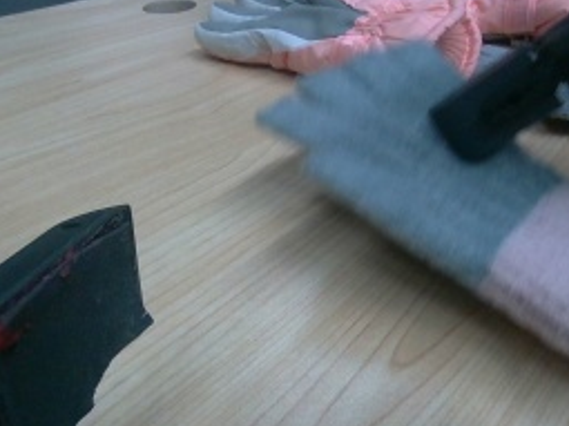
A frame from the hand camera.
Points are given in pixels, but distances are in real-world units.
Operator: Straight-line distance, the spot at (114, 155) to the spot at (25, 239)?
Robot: Roughly 6.6 centimeters in a straight line.
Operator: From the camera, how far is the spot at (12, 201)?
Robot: About 22.7 centimeters from the camera.
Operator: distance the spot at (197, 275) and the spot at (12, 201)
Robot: Just about 10.3 centimeters.
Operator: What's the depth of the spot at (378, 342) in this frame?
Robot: The spot at (378, 342) sits about 15.4 centimeters away.
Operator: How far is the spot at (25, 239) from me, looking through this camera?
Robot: Approximately 20.5 centimeters.
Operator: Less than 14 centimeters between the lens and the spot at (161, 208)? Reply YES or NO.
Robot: NO.
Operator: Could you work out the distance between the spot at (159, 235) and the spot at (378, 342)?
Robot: Estimated: 9.9 centimeters.
